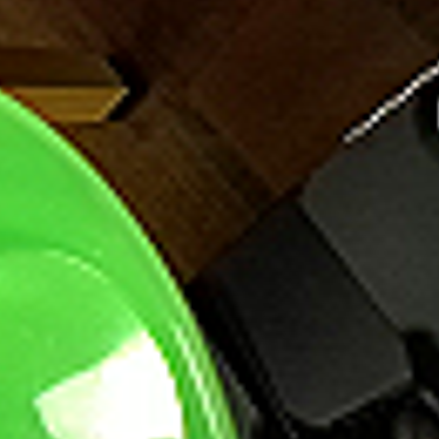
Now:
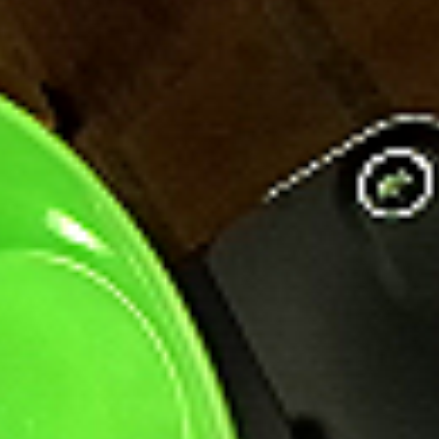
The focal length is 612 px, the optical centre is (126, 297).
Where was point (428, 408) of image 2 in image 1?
out of view
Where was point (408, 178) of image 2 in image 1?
out of view
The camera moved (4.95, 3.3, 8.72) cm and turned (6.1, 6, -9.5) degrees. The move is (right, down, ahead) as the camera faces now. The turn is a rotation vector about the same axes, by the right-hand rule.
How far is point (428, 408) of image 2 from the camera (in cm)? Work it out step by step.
In image 1: out of view, so can't triangulate
Estimated depth ~ 47.7 cm
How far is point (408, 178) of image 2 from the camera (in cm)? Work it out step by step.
In image 1: out of view, so can't triangulate
Estimated depth ~ 48.7 cm
